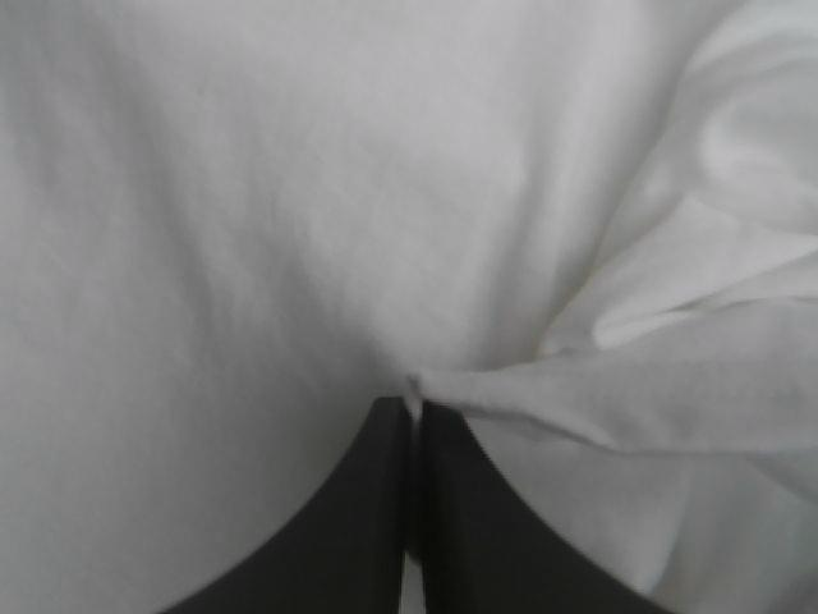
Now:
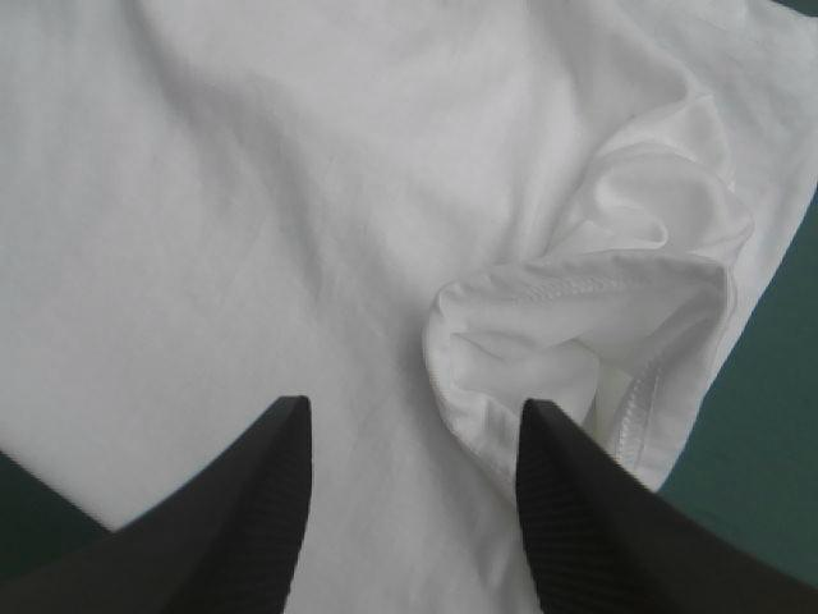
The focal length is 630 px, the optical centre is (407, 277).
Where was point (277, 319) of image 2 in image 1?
[152, 359]
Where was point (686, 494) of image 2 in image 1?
out of view
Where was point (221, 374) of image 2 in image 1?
[73, 447]
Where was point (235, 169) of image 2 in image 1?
[58, 111]
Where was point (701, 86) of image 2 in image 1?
out of view
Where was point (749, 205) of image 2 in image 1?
out of view
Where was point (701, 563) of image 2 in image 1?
on the gripper
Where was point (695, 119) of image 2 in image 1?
out of view
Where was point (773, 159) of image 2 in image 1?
out of view
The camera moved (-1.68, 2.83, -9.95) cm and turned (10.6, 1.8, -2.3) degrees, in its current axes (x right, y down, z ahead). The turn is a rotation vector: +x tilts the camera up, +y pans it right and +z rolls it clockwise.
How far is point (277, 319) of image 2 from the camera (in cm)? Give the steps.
Match in image 1: (152, 359)
Lens distortion: small
Corrected for the turn = (152, 359) rotated by (-10.6, -1.8, 2.3) degrees = (112, 472)
Parallax in x = 112 - 277 = -165 px
Pixels from centre = 112 - 407 = -295 px
Depth = (focal length * move right - pixels from centre * move ahead) / parallax = (630 * (-1.68) - (-295) * (-9.95)) / (-165) = (-1058.4 - 2935.25) / (-165) = -3993.65 / (-165) = 24.2 cm
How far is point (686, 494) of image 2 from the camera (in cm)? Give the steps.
Match in image 1: out of view, so can't triangulate
Estimated depth: about 23.2 cm
